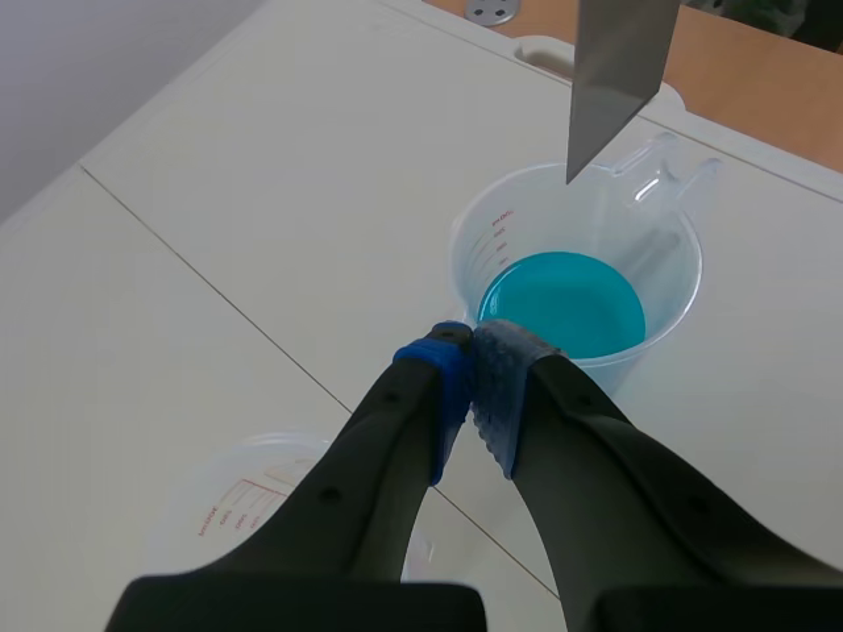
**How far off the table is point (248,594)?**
about 208 mm

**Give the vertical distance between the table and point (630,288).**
about 28 mm

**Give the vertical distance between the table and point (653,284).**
about 39 mm

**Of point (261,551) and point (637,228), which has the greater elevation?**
point (261,551)

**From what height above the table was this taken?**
about 256 mm

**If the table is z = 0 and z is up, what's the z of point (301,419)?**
about 0 mm

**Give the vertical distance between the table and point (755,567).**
about 187 mm

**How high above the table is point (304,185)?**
about 0 mm

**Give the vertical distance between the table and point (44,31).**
about 52 mm

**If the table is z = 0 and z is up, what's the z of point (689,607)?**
about 201 mm

